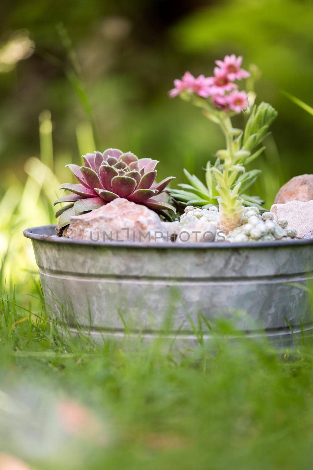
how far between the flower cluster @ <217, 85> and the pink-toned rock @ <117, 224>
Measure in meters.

0.136 meters.

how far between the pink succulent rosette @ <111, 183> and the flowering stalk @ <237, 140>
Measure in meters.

0.113 meters.

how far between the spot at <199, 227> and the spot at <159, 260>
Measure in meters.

0.049 meters.

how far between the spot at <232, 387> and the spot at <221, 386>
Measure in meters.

0.008 meters.

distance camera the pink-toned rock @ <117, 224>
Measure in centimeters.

60.1 centimeters.

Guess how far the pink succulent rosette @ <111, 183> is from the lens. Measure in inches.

24.8 inches.

